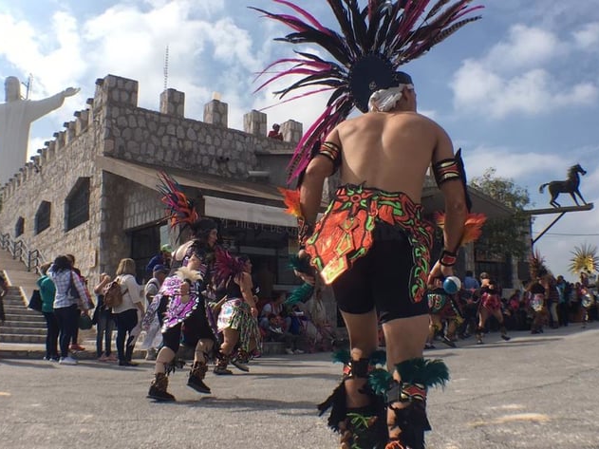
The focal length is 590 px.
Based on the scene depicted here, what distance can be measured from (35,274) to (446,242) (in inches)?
801

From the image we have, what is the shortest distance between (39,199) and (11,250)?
6.18 m

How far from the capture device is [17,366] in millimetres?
8148

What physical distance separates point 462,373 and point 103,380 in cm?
390

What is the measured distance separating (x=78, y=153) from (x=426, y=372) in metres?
17.2

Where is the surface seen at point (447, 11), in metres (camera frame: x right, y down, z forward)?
(0.84, -1.20, 3.34)

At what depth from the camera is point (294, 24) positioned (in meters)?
3.52

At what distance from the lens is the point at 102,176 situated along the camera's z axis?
51.2 ft

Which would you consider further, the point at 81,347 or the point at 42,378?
the point at 81,347

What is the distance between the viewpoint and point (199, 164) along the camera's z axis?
54.8ft

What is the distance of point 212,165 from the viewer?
664 inches

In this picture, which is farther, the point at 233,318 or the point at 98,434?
the point at 233,318

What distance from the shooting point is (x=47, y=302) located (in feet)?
31.5

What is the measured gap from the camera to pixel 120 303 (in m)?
9.08

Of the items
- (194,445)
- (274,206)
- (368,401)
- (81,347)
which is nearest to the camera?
(368,401)

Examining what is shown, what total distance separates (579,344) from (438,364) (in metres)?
7.70

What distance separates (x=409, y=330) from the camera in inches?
97.2

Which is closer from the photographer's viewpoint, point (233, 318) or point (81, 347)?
point (233, 318)

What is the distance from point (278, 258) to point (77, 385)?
10372 mm

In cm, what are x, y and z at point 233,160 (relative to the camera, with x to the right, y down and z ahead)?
(-192, -184, 1725)

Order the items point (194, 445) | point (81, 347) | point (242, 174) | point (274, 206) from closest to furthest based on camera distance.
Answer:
point (194, 445)
point (81, 347)
point (274, 206)
point (242, 174)

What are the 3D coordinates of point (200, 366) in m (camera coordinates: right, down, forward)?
(-0.87, 1.25, 5.24)

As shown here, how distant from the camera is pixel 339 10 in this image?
3.40 meters
